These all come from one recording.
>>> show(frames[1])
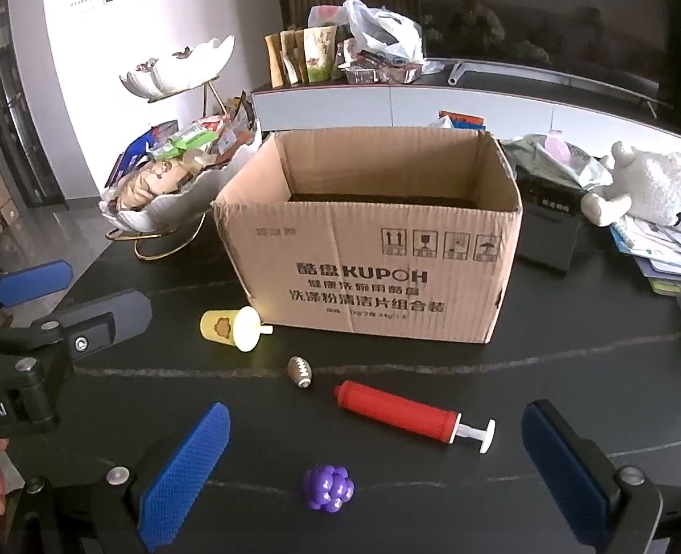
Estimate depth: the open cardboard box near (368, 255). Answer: about 25.7 centimeters
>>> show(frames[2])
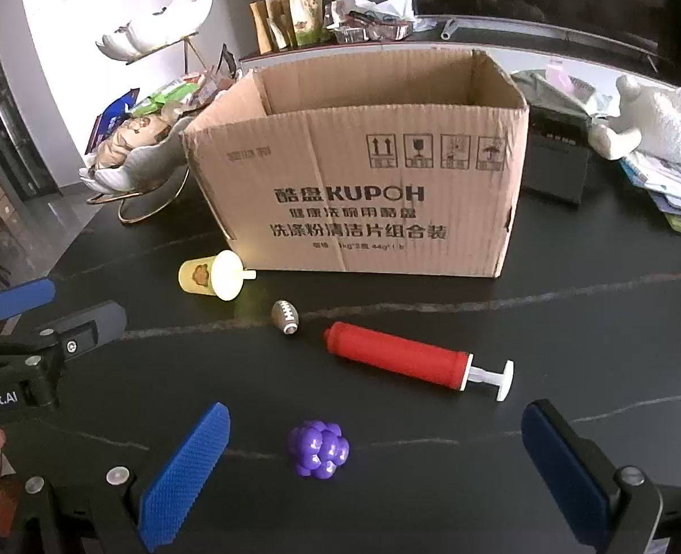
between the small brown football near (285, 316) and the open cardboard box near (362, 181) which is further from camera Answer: the small brown football
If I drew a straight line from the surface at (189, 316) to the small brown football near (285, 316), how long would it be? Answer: about 11.3 centimeters
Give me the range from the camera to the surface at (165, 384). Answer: about 26.4 centimeters
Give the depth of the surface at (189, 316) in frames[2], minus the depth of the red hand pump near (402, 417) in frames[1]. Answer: 6.0 centimeters
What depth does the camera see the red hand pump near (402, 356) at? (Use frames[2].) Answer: about 22.1 centimeters
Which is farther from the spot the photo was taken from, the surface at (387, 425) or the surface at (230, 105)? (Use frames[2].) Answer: the surface at (230, 105)
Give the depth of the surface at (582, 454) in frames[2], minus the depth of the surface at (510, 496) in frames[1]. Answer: -13.6 centimeters
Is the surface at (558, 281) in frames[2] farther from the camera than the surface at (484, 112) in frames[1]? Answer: no
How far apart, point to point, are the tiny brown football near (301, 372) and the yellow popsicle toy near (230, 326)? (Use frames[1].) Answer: about 8.6 centimeters
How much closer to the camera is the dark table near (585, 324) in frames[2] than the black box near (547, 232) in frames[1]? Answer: 14.3 centimeters
